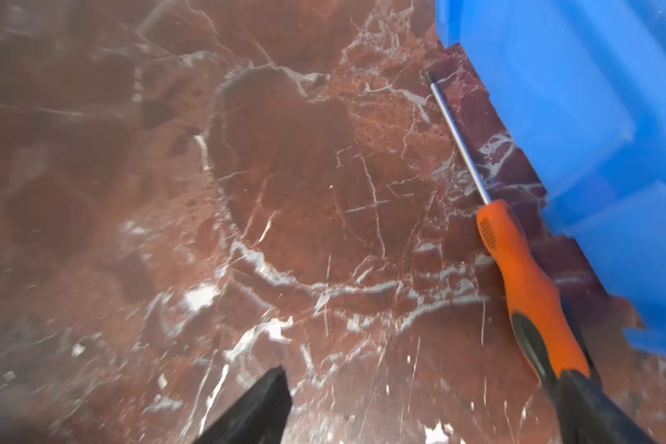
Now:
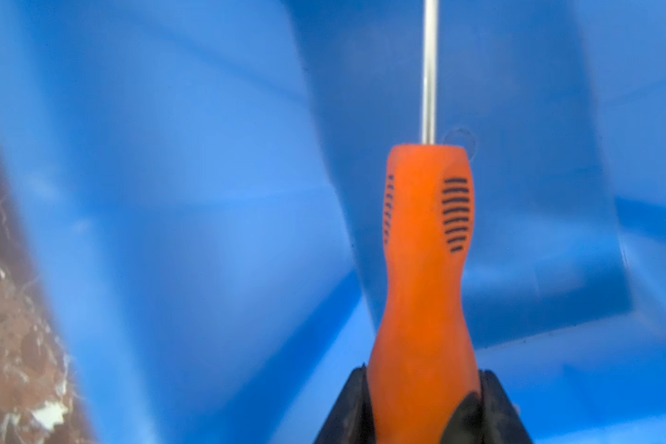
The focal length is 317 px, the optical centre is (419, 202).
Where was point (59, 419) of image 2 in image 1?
[208, 304]
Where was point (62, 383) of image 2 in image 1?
[224, 267]
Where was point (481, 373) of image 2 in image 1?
on the gripper
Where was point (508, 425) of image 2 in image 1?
on the gripper
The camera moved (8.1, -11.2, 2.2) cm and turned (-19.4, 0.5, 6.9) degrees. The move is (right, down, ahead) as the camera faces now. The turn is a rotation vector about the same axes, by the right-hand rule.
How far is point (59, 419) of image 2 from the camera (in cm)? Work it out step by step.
Same point in image 1: (208, 304)
Lens distortion: small, but non-square pixels can throw off triangulation
Depth by eye ≈ 18.2 cm
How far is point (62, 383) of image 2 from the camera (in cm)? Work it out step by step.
Same point in image 1: (224, 267)
Lens distortion: small, but non-square pixels can throw off triangulation
Depth by eye ≈ 18.0 cm
